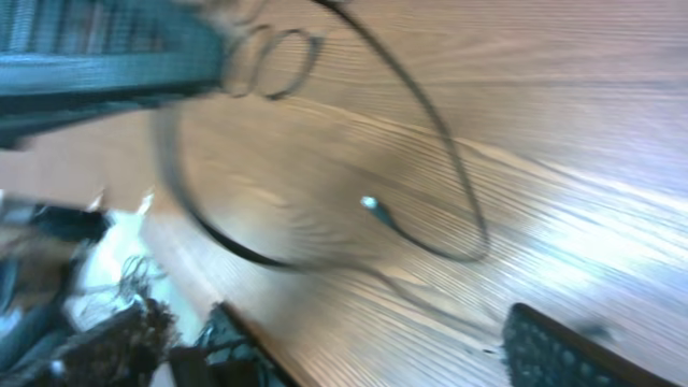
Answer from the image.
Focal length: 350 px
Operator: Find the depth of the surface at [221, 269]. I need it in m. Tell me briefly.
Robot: The estimated depth of the surface at [221, 269] from the camera is 0.610 meters.
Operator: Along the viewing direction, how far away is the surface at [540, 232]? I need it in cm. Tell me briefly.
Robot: The distance between the lens and the surface at [540, 232] is 32.5 centimeters.
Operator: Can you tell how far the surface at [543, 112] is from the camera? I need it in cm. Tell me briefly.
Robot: Measured from the camera, the surface at [543, 112] is 34.4 centimeters away.
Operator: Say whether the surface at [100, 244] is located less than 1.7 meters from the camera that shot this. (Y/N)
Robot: N
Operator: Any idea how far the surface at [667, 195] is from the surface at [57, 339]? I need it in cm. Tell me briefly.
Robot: The 3D distance between the surface at [667, 195] and the surface at [57, 339] comes to 208.8 centimeters.
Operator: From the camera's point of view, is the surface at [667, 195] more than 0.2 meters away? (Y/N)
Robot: Y
